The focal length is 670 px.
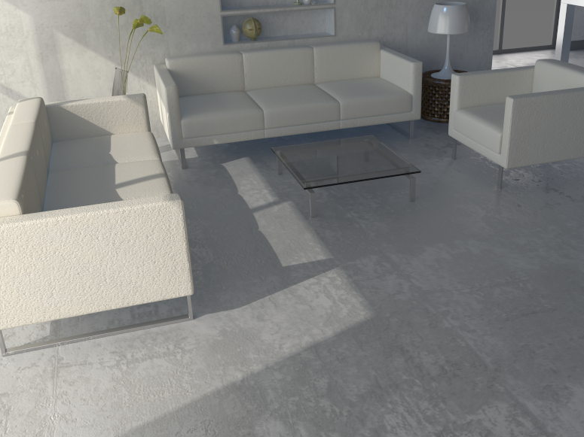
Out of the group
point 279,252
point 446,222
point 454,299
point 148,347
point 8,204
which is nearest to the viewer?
point 8,204

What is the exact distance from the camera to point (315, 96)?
4911 mm

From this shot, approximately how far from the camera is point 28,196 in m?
2.75

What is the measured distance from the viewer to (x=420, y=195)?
4.10m

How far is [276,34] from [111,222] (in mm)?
3370

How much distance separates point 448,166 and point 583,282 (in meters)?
1.64

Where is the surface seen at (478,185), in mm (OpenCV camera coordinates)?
(1186, -211, 4206)

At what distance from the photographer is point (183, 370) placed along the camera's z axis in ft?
8.61

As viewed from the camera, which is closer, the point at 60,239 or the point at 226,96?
the point at 60,239

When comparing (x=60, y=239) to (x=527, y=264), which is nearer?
(x=60, y=239)

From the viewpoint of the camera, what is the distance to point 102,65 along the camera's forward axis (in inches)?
200

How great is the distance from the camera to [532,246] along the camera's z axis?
3.42 metres

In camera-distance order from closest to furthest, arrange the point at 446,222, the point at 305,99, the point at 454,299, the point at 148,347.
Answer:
the point at 148,347 < the point at 454,299 < the point at 446,222 < the point at 305,99

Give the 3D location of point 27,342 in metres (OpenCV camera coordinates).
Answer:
(-1.10, 0.52, 2.86)

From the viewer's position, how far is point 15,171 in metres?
2.84

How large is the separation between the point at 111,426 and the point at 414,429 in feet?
3.43

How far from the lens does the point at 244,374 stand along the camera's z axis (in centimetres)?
258

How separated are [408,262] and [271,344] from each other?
932mm

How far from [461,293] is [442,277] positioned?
0.16 m

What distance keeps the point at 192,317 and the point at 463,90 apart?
8.38ft

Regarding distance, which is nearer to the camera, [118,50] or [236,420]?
[236,420]

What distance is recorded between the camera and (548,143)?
13.2 ft

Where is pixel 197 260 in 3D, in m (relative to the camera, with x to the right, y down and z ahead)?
(-0.48, 0.22, 3.45)
